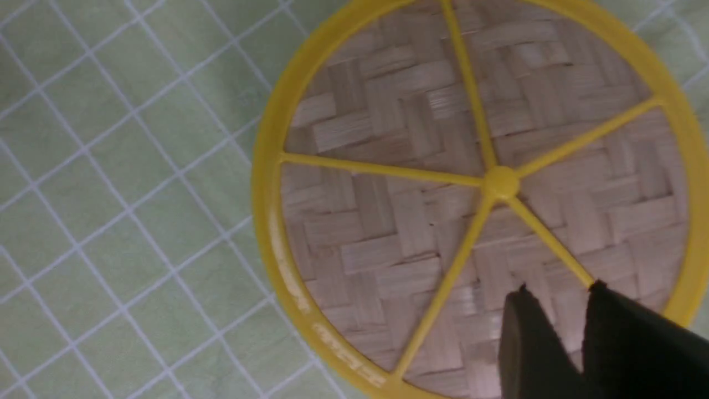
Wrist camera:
Measure pixel (175,341) to the lid at (421,221), straight line. Measure in meters. A rough figure will do. Format: JSON Answer: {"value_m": 0.17}
I want to know how far pixel (2,221) is from the camera. Measure in meters. A rough figure will do. Format: JSON Answer: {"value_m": 0.31}
Is the lid at (421,221) farther from the camera than pixel (141,111), or is it the other way around? Format: JSON Answer: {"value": "pixel (141,111)"}
Which is farther from the spot the photo was taken from, pixel (72,161) or pixel (344,34)? Format: JSON Answer: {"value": "pixel (72,161)"}
Let me know the depth of pixel (176,136). Measure in meters. A rough figure will do. Format: JSON Answer: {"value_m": 0.31}
What depth would a depth sensor at the camera report for pixel (72,265), in meters? A rough figure will do. Format: JSON Answer: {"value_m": 0.31}
